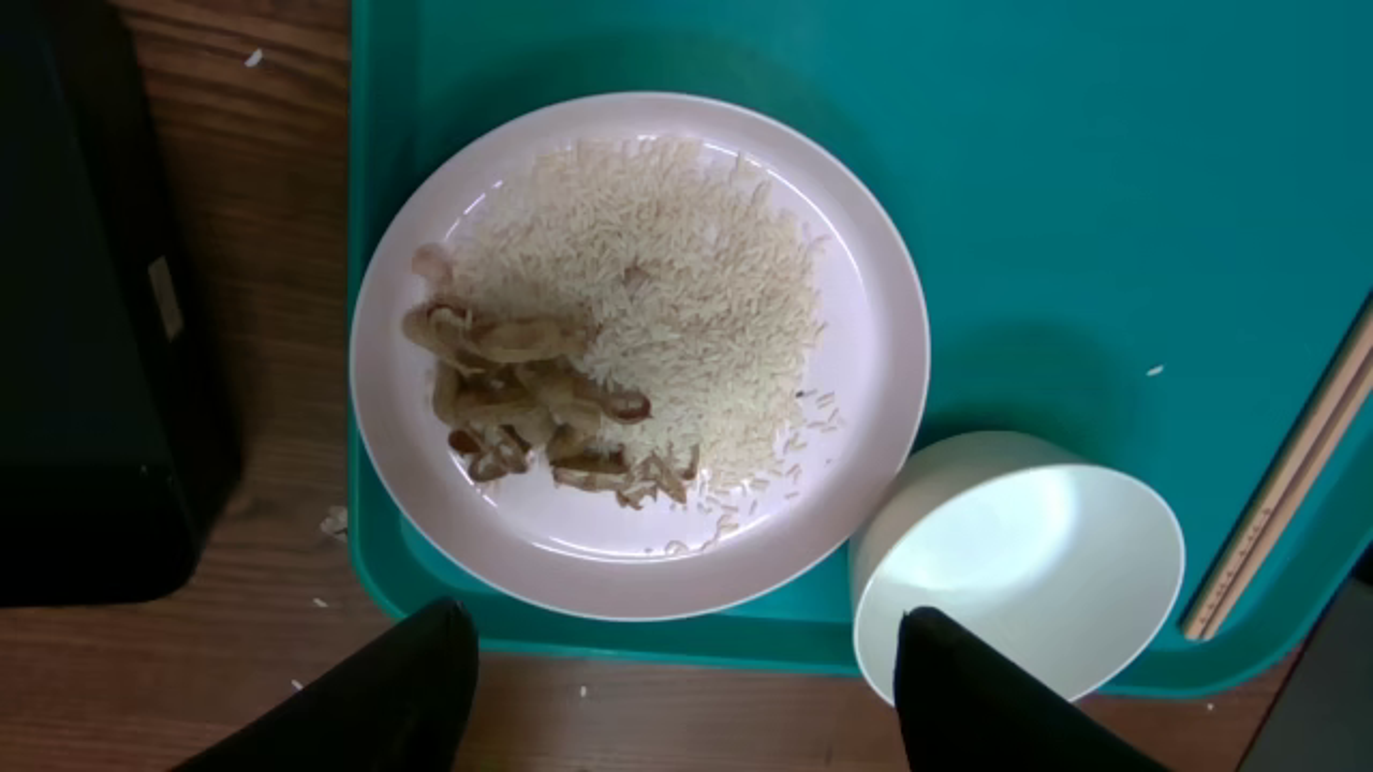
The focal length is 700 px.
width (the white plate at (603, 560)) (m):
0.18
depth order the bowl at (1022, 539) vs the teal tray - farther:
bowl
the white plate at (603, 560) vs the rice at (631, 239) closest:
rice
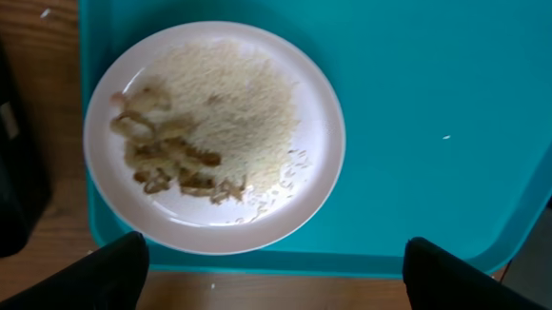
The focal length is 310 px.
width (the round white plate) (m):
0.18
